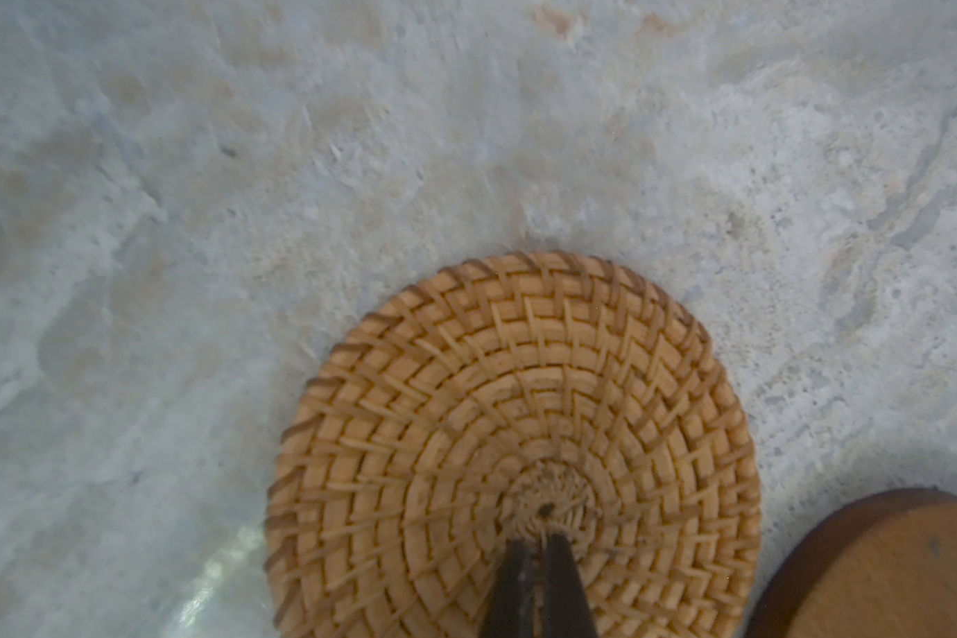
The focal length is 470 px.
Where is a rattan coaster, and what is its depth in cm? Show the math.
Location: (523, 403)
Opposite edges: (277, 478), (757, 478)
Apparent span = 757 − 277 = 480 px
True span ≈ 10.2 cm
Depth = focal length × true span / apparent span = 470 × 10.2 / 480 = 10.0 cm
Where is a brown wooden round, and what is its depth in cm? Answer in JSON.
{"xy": [926, 600], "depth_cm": 11.0}
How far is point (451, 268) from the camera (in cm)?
9.8
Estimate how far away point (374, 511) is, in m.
0.090
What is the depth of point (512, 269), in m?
0.098
